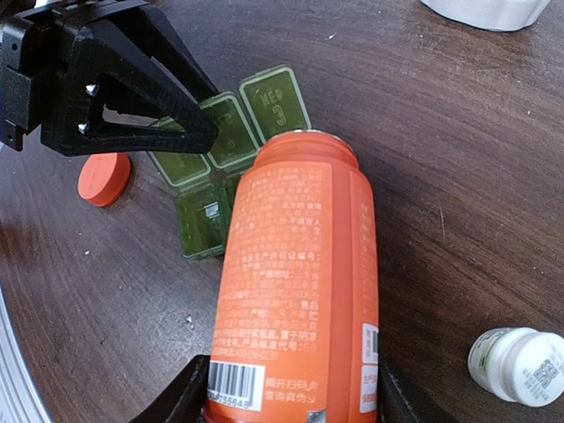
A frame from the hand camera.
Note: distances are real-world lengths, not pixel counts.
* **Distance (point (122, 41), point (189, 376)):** 12.5 centimeters
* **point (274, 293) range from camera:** 7.3 centimeters
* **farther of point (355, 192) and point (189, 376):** Point (355, 192)
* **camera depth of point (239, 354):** 6.8 centimeters
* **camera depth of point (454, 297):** 12.4 centimeters
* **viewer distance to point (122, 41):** 9.7 centimeters
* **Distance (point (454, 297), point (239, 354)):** 10.8 centimeters
